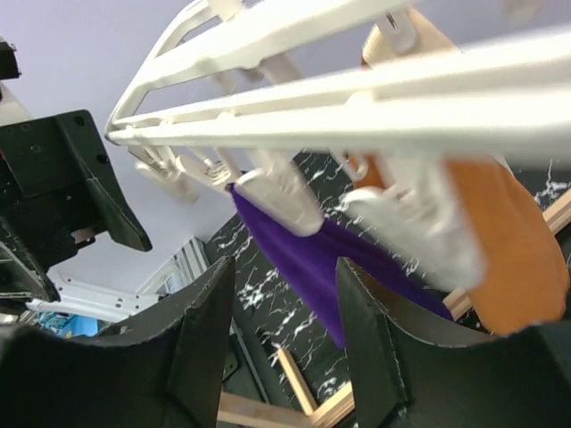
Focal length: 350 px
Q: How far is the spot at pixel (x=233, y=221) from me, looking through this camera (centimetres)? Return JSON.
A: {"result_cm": 87.5}
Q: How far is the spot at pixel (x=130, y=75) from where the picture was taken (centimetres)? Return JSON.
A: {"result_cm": 67.0}
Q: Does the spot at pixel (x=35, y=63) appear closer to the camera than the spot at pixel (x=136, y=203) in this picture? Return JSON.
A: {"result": true}
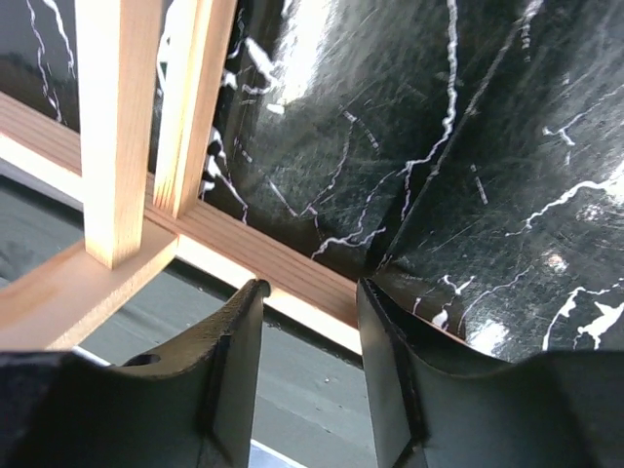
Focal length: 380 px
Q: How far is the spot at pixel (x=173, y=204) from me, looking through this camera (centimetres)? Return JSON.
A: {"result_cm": 15.0}
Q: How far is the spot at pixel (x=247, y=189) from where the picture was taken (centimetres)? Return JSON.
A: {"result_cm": 15.6}
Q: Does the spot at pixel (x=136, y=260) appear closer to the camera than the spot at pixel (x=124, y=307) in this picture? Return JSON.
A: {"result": true}
